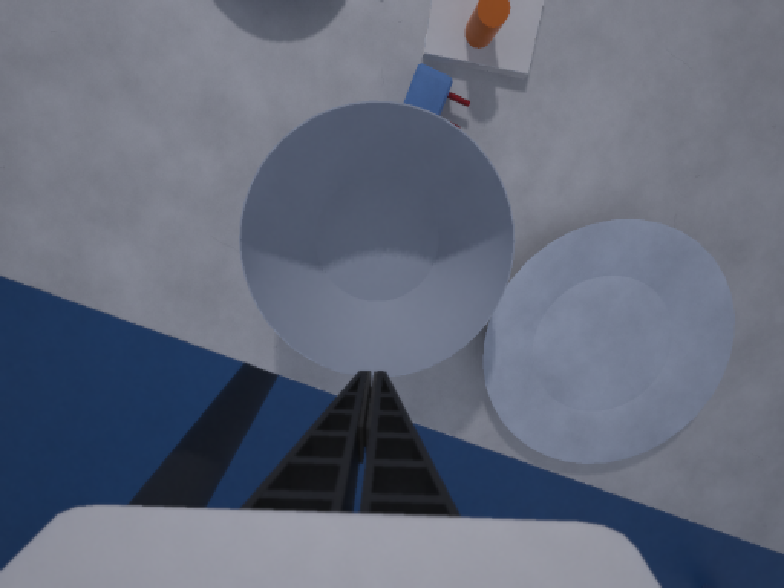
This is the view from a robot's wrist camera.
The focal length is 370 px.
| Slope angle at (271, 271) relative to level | 67° |
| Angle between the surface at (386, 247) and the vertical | 90° |
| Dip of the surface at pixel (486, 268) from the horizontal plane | 68° |
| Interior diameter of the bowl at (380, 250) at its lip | 0.17 metres |
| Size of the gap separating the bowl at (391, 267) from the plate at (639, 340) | 0.04 metres |
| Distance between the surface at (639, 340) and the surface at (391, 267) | 0.24 metres |
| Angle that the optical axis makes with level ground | 77° |
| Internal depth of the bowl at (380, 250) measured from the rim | 0.07 metres |
